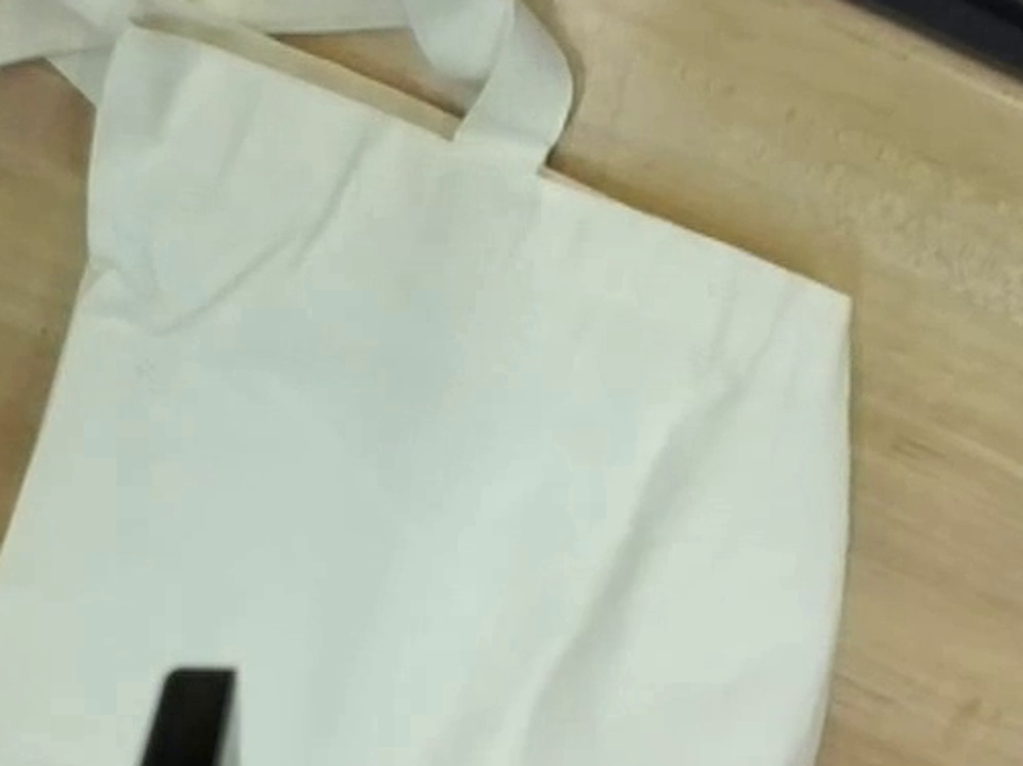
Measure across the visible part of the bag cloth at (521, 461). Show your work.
Physical span ≈ 23.1 cm
Edges: (31, 461), (846, 461)
Span in pixels = 846 − 31 = 815 px
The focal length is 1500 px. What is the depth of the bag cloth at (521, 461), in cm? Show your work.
Depth = focal length × physical span ÷ span in pixels = 1500 × 23.1 ÷ 815 = 42.5 cm
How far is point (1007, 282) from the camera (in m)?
0.398
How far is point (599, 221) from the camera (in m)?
0.397
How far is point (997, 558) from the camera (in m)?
0.431
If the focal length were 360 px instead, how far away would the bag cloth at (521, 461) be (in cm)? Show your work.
Depth = focal length × physical span ÷ span in pixels = 360 × 23.1 ÷ 815 = 10.2 cm
